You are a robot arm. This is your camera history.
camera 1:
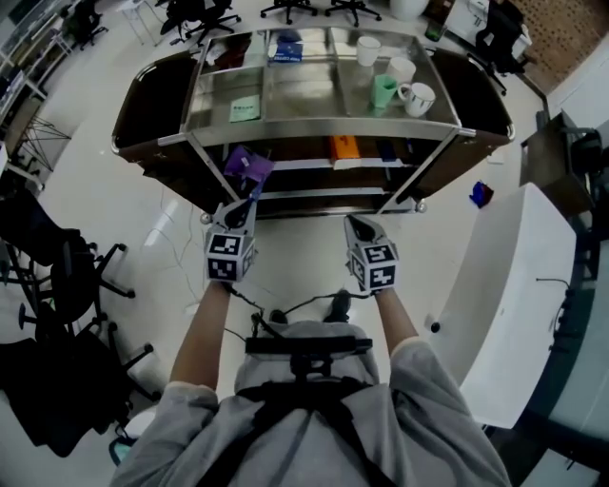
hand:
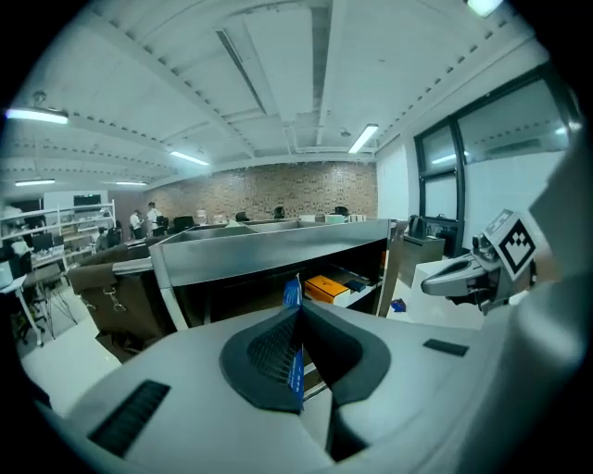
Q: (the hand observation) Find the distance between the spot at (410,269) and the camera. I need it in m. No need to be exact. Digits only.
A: 1.7
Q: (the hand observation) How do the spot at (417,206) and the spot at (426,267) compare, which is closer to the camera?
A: spot at (426,267)
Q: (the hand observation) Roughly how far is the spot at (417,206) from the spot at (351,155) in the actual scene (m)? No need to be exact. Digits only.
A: 2.1
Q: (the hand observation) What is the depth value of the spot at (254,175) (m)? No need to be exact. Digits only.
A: 3.5
